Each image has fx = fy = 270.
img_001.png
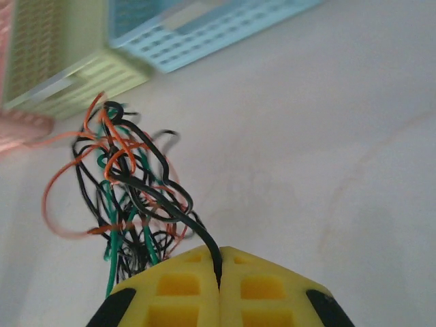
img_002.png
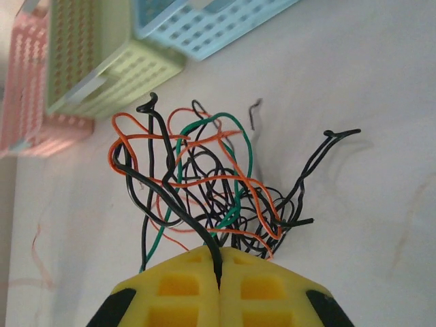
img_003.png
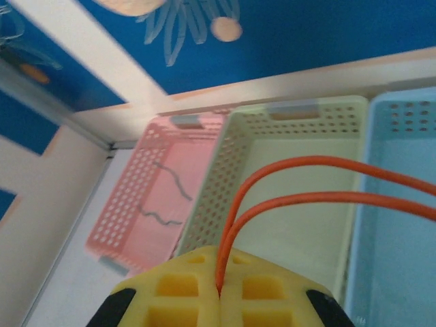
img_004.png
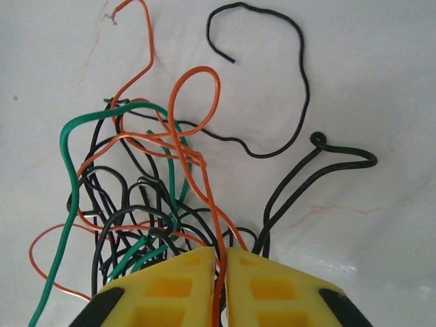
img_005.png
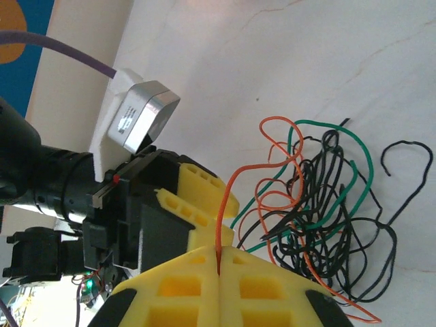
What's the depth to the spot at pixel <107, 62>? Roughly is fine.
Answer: 70 cm.
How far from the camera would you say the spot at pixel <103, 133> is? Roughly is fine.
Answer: 17 cm.
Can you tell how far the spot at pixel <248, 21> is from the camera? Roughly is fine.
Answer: 33 cm.
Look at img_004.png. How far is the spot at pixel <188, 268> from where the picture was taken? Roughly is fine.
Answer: 7 cm.
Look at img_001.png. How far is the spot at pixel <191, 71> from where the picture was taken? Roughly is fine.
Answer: 32 cm.
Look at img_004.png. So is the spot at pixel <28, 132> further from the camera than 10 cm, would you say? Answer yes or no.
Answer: Yes.
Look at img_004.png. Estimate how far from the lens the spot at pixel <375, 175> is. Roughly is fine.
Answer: 11 cm.
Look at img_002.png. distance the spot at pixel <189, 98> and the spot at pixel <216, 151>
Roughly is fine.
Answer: 8 cm.
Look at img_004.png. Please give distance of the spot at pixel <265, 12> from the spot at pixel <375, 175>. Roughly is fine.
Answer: 9 cm.
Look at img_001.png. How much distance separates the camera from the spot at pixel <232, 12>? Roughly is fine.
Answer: 24 cm.
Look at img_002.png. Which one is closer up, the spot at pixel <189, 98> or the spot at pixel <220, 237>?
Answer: The spot at pixel <220, 237>.
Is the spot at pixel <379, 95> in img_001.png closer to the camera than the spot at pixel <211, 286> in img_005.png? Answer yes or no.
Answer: No.
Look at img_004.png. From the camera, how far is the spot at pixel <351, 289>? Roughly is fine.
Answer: 13 cm.
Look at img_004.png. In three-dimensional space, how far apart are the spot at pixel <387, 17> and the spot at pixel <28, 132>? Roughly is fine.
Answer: 25 cm.
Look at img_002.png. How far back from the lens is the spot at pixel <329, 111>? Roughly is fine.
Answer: 21 cm.
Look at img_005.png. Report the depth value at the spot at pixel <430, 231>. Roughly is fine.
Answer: 17 cm.
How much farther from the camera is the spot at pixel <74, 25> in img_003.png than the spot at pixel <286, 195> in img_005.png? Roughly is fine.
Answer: 16 cm.
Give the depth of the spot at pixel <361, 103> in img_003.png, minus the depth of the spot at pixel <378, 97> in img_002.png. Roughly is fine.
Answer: 14 cm.
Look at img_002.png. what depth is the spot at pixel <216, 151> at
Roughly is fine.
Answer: 28 cm.
